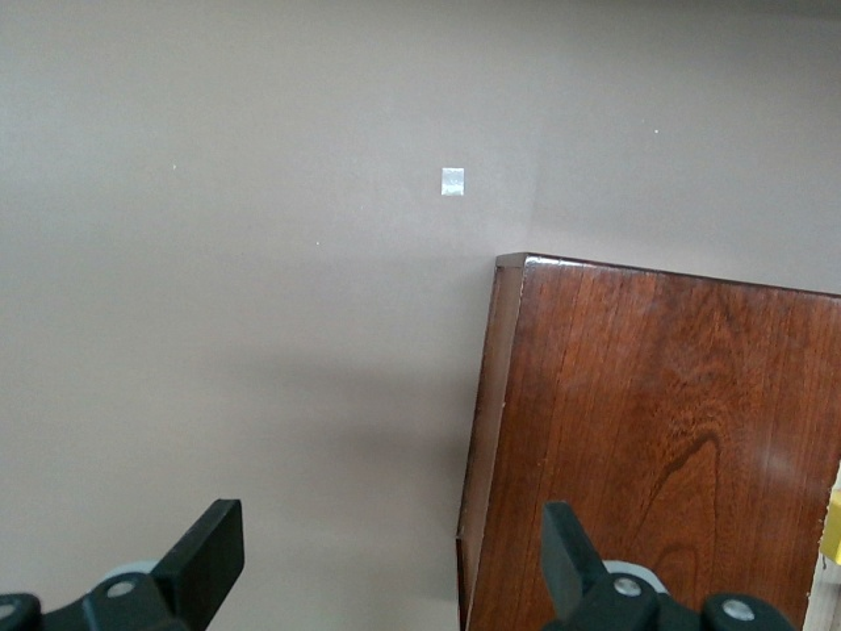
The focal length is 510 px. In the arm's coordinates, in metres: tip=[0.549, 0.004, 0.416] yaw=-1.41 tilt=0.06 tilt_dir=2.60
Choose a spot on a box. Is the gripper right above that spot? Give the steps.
Box: pixel (657, 434)
Spot straight below the gripper: (430, 326)
Offset right in the image ≈ 0.174 m
Offset up in the image ≈ -0.053 m
Image right, in the arm's axes = (cos(yaw), sin(yaw)) = (cos(-1.41), sin(-1.41)) = (0.160, -0.987)
Image up, in the arm's axes = (-sin(yaw), cos(yaw)) = (0.987, 0.160)
Move = offset right × image right + offset up × image up = 0.174 × (0.160, -0.987) + (-0.053) × (0.987, 0.160) = (-0.024, -0.180) m
New position = tip + move = (0.549, 0.004) + (-0.024, -0.180) = (0.525, -0.176) m
Length of the move = √((-0.024)² + (-0.180)²) = 0.182 m
Lined up (within 0.02 m)? 0.182 ≥ 0.02, so no
